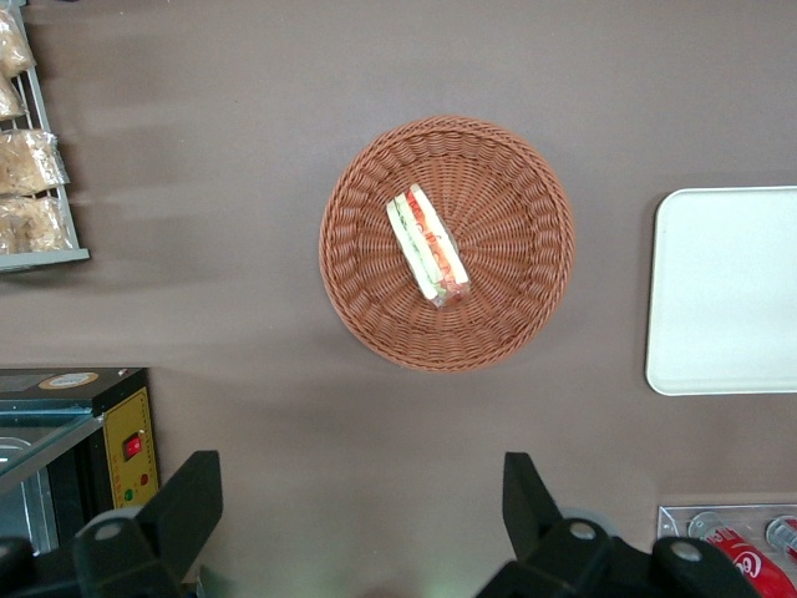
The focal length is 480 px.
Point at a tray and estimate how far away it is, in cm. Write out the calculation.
Pixel: (724, 293)
Edges: (721, 188), (721, 393)
Span in the image = 393 - 188 = 205 px
Real span ≈ 26.5 cm
Depth = focal length × real span / span in the image = 480 × 26.5 / 205 = 62.0 cm
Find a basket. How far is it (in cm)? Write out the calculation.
Pixel: (499, 199)
Edges: (447, 116), (447, 370)
Span in the image = 370 - 116 = 254 px
Real span ≈ 29.0 cm
Depth = focal length × real span / span in the image = 480 × 29.0 / 254 = 54.8 cm
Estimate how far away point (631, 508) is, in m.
0.673
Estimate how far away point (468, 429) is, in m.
0.655
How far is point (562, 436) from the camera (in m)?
0.655
